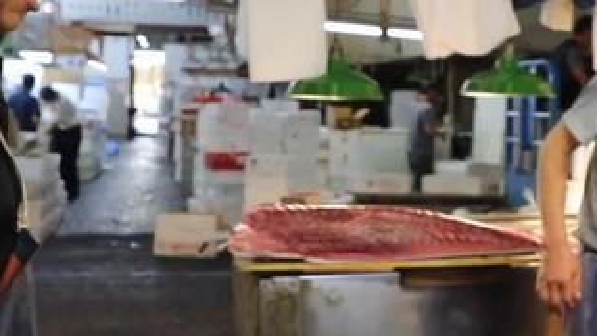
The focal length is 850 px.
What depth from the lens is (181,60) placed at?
24160 mm

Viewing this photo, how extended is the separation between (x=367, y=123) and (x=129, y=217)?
4278mm

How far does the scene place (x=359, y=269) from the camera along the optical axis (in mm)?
3421

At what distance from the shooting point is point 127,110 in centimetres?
3337

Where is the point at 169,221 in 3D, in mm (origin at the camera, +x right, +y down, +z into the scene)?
(-1494, 625, 10213)

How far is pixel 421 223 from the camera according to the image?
11.8 feet

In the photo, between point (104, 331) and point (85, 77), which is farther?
point (85, 77)

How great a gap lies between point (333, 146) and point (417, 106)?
4.33ft

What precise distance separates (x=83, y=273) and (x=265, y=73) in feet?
18.3

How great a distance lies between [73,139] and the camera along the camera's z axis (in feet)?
50.7

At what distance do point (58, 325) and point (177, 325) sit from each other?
3.06 feet

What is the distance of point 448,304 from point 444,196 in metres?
3.97

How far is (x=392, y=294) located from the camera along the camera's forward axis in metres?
3.43

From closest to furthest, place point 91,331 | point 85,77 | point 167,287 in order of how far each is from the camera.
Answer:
point 91,331 < point 167,287 < point 85,77

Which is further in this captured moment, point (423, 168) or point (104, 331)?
point (423, 168)

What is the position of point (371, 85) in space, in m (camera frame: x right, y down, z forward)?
(0.52, -0.58, 5.96)

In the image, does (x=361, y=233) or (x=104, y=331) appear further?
(x=104, y=331)

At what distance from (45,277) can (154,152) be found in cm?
2184

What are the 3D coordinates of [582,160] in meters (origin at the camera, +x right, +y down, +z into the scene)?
(1.65, -0.04, 4.81)

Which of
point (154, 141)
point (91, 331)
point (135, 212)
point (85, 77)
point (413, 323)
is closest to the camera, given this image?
point (413, 323)

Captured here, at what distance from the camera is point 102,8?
2683 centimetres

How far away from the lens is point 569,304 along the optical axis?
2835 mm

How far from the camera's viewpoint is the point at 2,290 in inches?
63.3
